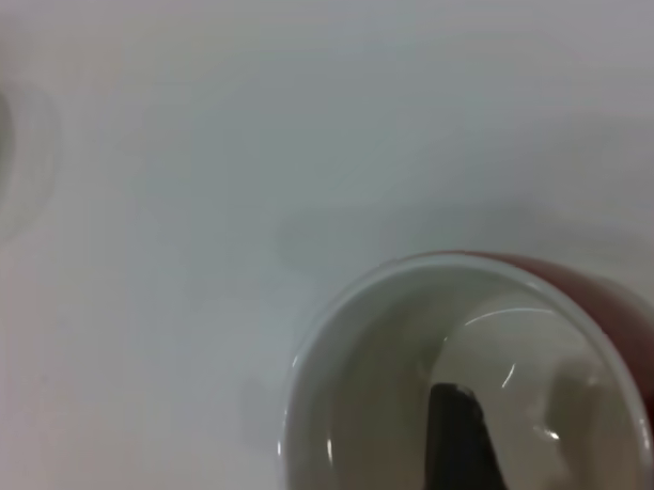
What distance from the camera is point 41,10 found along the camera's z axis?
31.7 cm

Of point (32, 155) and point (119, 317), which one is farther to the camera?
point (32, 155)

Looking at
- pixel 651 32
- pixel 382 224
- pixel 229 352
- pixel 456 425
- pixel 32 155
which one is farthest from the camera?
pixel 32 155

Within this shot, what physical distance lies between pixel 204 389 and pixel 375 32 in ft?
0.44

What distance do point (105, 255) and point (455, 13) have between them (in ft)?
0.53

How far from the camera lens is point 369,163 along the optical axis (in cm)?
20.4

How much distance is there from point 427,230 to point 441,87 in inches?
1.70

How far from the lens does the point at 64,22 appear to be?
0.30 metres

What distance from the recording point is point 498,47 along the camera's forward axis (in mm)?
188

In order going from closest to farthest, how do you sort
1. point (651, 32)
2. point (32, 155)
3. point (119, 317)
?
point (651, 32), point (119, 317), point (32, 155)

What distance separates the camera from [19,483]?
0.27m

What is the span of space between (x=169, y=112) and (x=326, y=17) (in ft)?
0.24

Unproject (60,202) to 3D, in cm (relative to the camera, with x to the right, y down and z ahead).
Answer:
(-11.5, -1.8, 28.3)

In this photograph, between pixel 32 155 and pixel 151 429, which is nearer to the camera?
pixel 151 429

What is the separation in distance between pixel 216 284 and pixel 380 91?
0.09m

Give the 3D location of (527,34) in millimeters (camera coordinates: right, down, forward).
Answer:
(56, -59, 185)

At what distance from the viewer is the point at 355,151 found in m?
0.21

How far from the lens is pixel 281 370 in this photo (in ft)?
0.70

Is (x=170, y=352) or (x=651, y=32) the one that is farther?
(x=170, y=352)

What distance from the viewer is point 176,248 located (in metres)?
0.24

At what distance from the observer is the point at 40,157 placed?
296mm

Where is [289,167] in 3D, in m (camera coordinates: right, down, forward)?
(-0.013, -0.026, 0.218)

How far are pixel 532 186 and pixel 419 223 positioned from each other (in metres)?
0.03
